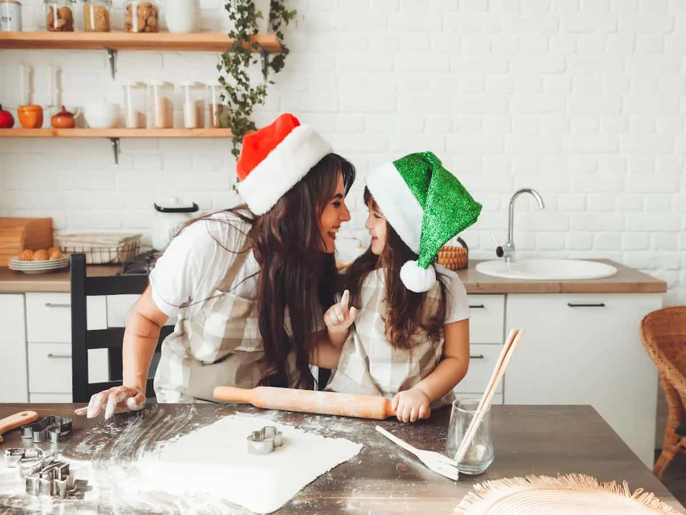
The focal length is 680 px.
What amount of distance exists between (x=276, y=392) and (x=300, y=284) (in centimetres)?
38

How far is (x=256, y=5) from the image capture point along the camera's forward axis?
3012mm

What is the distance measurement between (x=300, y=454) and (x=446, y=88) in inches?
94.7

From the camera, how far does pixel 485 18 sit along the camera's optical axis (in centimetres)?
319

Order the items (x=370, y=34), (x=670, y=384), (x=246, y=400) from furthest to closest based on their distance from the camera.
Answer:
(x=370, y=34), (x=670, y=384), (x=246, y=400)

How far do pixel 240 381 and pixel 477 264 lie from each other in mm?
1711

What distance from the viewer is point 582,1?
3178mm

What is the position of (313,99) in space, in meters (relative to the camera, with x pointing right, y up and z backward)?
(-0.14, 0.75, -3.24)

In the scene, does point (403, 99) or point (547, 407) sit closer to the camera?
point (547, 407)

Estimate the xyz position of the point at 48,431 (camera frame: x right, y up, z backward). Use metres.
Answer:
(-0.55, -0.33, -1.28)

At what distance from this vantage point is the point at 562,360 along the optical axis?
9.04ft

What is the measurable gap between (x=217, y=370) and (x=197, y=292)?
0.69ft

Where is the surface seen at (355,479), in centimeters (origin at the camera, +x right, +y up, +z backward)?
(2, -37, -113)

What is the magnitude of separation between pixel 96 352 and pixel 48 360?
7.8 inches

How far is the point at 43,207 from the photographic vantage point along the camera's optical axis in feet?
10.8

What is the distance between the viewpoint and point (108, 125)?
3.10 metres

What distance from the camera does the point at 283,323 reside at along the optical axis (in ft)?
5.67

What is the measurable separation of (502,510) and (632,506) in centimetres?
20

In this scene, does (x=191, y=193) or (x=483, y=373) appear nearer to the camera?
(x=483, y=373)

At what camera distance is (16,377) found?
279cm

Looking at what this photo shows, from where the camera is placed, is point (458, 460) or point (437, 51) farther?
point (437, 51)

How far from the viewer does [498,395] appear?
9.14 ft

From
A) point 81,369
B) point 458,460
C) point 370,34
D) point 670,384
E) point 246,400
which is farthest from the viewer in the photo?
point 370,34
